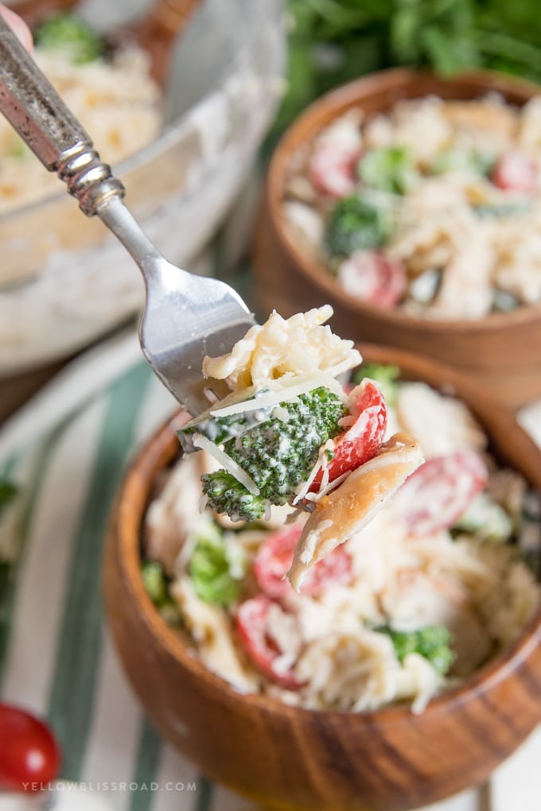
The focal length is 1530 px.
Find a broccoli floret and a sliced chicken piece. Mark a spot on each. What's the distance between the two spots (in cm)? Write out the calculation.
Broccoli floret: pixel (277, 454), depth ≈ 35.6 cm
Sliced chicken piece: pixel (355, 502), depth ≈ 34.5 cm
Difference in the image plane ≈ 2.1 cm
Depth difference = 35.6 - 34.5 = 1.1 cm
Distance = √(difference in the image plane² + depth difference²) = √(2.1² + 1.1²) = 2.4 cm
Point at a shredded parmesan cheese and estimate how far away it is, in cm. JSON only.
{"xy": [280, 396], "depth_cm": 35.1}
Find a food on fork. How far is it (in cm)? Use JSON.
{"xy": [299, 434], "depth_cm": 35.5}
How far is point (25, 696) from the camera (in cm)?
51.5
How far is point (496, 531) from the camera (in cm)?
47.4
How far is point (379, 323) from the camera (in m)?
0.525
